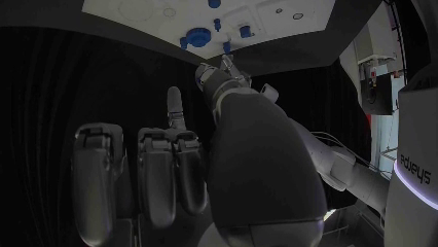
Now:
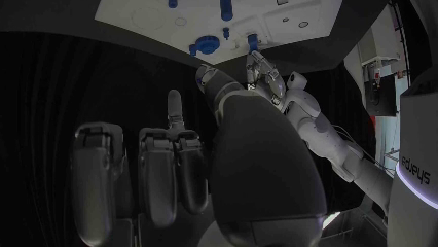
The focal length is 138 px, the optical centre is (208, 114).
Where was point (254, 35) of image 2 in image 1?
[247, 27]
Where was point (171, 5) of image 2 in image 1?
out of view
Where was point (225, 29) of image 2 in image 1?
[216, 20]
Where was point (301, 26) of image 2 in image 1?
[296, 18]
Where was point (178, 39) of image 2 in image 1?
[167, 31]
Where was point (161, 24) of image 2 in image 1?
[150, 15]
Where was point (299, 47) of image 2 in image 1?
[294, 42]
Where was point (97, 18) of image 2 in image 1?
[84, 9]
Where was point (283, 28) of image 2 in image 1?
[276, 20]
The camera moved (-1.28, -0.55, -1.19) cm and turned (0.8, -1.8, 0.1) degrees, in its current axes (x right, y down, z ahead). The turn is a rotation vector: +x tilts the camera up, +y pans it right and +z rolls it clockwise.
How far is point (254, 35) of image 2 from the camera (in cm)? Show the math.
In image 1: (247, 27)
Lens distortion: too large to triangulate
Depth by eye ≈ 29.8 cm
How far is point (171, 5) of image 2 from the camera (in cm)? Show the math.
In image 1: out of view, so can't triangulate
Depth by eye ≈ 16.4 cm
